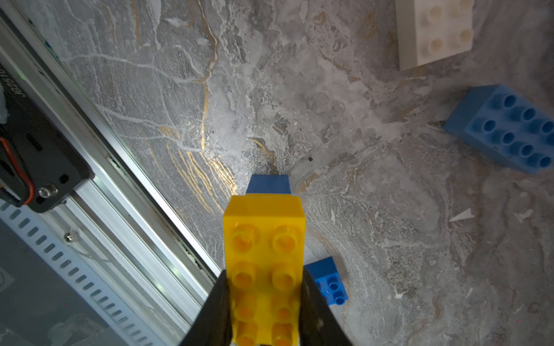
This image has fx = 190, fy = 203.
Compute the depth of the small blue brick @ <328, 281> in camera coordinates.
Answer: 6.9in
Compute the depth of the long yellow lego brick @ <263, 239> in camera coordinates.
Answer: 2.8in
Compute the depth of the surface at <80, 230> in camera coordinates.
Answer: 7.6in
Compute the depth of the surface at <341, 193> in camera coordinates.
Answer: 6.7in
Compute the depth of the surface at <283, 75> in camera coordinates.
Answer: 5.8in
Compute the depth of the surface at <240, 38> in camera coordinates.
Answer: 5.6in
